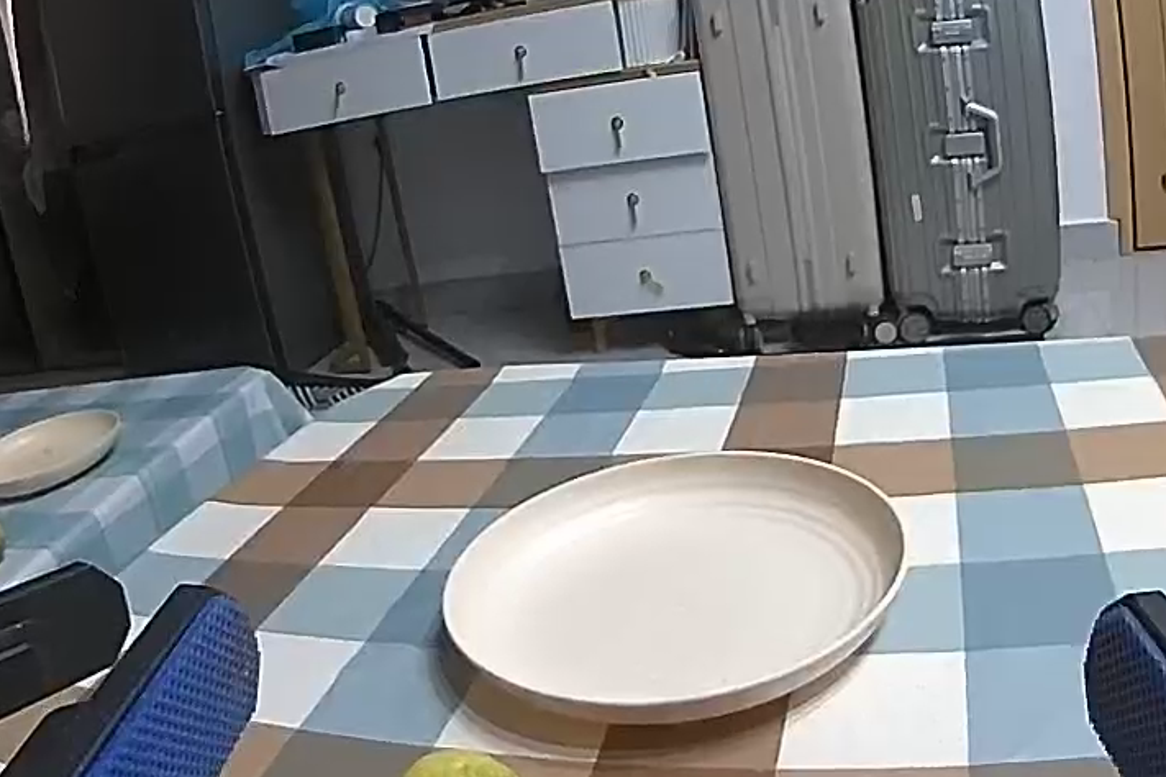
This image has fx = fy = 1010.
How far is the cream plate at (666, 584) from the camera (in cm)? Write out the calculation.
Actual span ~ 19.4 cm
Opposite edges: (442, 602), (902, 575)
Apparent span = sqrt((902 - 442)**2 + (602 - 575)**2) = 461 px
Distance = focal length * actual span / apparent span = 1010 * 19.4 / 461 = 42.5 cm
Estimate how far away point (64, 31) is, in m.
2.078
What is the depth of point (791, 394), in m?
0.635
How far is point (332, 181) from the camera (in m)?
2.283
